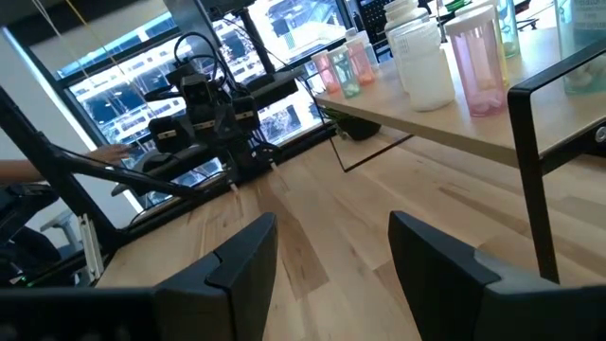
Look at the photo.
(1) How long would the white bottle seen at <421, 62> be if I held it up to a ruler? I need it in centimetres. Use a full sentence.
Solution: The true length of the white bottle seen at <421, 62>, not its pixel size, is 6.3 cm.
